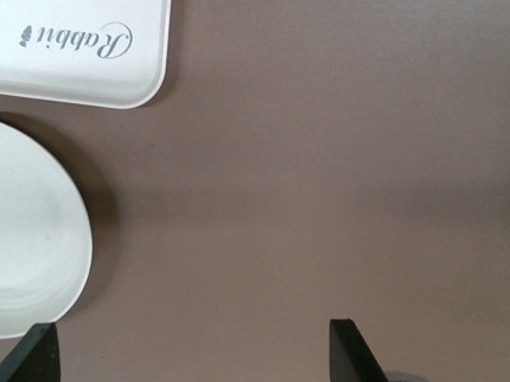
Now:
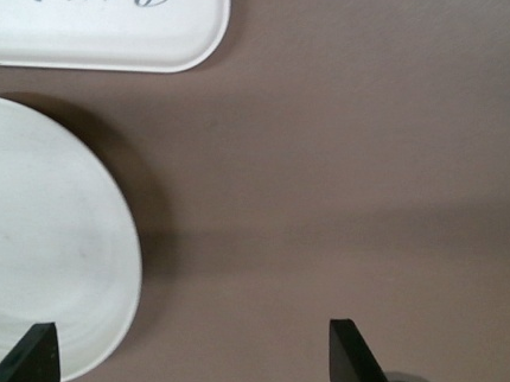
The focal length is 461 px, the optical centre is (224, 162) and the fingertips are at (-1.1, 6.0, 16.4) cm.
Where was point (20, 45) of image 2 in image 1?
[7, 78]
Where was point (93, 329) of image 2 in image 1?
[53, 294]
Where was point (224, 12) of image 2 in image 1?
[162, 68]
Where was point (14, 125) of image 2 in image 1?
out of view
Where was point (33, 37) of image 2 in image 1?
[18, 73]
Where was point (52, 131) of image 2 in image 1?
[29, 144]
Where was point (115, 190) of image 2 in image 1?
[76, 192]
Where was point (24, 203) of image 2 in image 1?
[3, 197]
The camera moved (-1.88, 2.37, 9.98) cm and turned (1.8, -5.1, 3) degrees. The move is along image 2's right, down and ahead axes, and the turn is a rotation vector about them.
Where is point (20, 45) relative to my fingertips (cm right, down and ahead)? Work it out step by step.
Match in image 1: (7, 78)
Lens distortion: small
Corrected for the turn = (7, 78) rotated by (-1.8, 5.1, -3) degrees = (53, 106)
Parallax in y = 106 - 45 = 61 px
Pixels from centre = 106 - 162 = -56 px
Depth = (focal length * move down - pixels from centre * move ahead) / parallax = (461 * 2.37 - (-56) * 9.98) / 61 = (1092.57 - (-558.88)) / 61 = 1651.45 / 61 = 27.1 cm
Right of the camera ≈ -12.1 cm
Down from the camera ≈ -6.9 cm
From the fingertips = (right, down, depth) - fingertips = (-12.1, -6.9, 27.1) - (-1.1, 6.0, 16.4) = (-11.0, -12.9, 10.7) cm
Between the fingers? no
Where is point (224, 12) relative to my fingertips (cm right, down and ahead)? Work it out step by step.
Match in image 1: (162, 68)
Lens distortion: small
Corrected for the turn = (162, 68) rotated by (-1.8, 5.1, -3) degrees = (199, 86)
Parallax in y = 86 - 12 = 74 px
Pixels from centre = 86 - 162 = -76 px
Depth = (focal length * move down - pixels from centre * move ahead) / parallax = (461 * 2.37 - (-76) * 9.98) / 74 = (1092.57 - (-758.48)) / 74 = 1851.05 / 74 = 25.0 cm
Right of the camera = (x - centre x) * depth / focal length = (224 - 224) * 25.0 / 461 = 0.0 cm
Down from the camera = (y - centre y) * depth / focal length = (12 - 162) * 25.0 / 461 = -8.1 cm
From the fingertips = (right, down, depth) - fingertips = (0.0, -8.1, 25.0) - (-1.1, 6.0, 16.4) = (1.1, -14.1, 8.6) cm
Between the fingers? no
